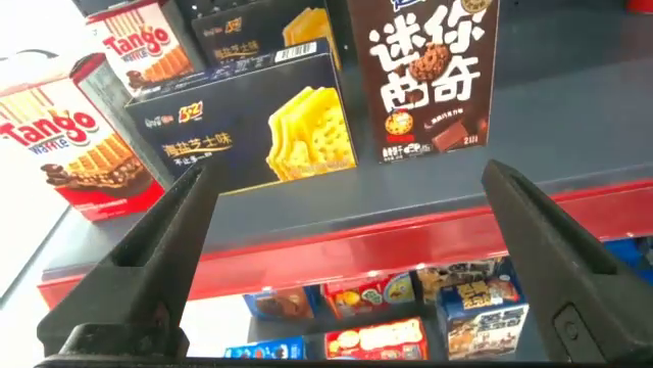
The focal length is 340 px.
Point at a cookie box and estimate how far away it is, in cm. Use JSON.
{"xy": [424, 40], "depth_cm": 21.5}
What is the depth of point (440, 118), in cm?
25.7
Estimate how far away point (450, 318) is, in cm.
44.6
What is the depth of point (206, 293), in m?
0.287
